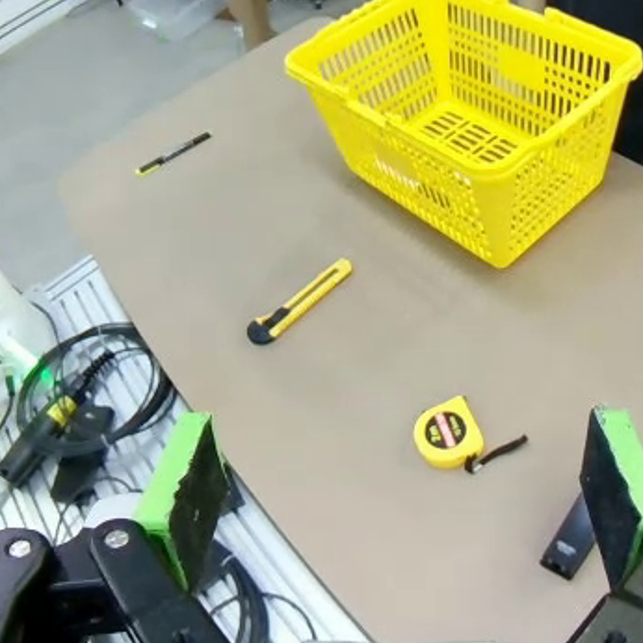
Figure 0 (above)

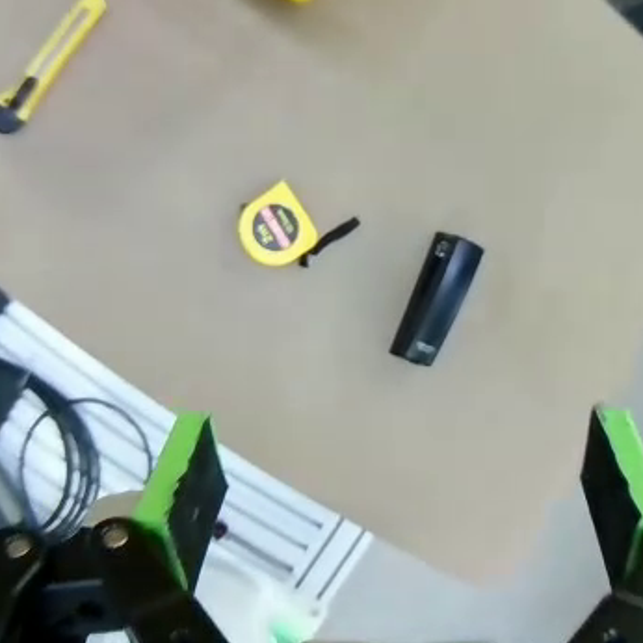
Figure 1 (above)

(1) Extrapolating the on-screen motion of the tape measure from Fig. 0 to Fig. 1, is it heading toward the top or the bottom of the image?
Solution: The top.
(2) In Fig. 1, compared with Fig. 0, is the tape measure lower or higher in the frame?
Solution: Higher.
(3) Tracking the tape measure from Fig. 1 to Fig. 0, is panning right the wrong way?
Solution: No.
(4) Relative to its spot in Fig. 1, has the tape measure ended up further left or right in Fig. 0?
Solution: Right.
